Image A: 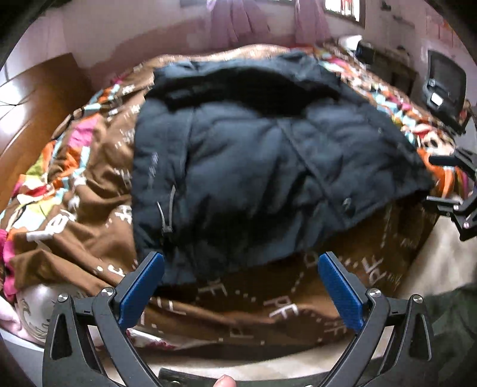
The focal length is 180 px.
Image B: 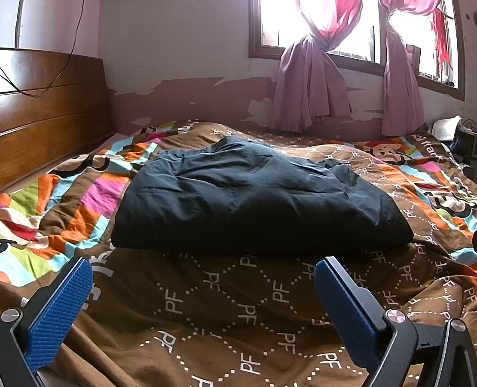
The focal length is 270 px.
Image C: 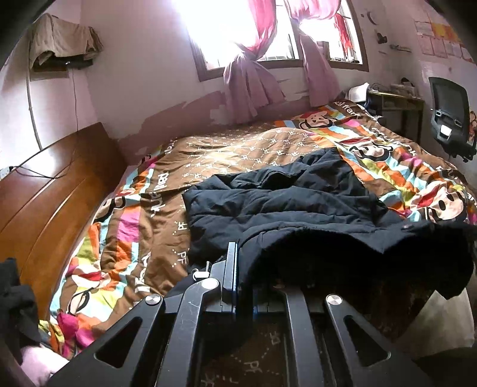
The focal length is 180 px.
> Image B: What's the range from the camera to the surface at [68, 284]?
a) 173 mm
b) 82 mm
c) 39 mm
b
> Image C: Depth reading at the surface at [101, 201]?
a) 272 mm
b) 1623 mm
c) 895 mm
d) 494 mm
c
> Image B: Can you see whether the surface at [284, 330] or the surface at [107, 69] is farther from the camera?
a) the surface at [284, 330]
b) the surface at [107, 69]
b
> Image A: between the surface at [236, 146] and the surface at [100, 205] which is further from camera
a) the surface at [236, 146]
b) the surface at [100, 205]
b
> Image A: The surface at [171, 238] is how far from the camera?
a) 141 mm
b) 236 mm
a
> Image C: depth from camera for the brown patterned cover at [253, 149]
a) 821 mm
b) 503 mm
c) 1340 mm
a
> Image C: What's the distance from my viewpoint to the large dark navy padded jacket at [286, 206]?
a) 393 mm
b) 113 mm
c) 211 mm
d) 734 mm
a
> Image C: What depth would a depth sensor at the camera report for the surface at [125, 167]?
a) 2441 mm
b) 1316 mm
b
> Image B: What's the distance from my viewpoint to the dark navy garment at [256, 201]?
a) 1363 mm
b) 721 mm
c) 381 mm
c
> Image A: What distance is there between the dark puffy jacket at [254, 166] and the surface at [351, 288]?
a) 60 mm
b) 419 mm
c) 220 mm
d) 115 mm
d
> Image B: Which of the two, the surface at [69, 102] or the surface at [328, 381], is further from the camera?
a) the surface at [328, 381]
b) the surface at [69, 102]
b
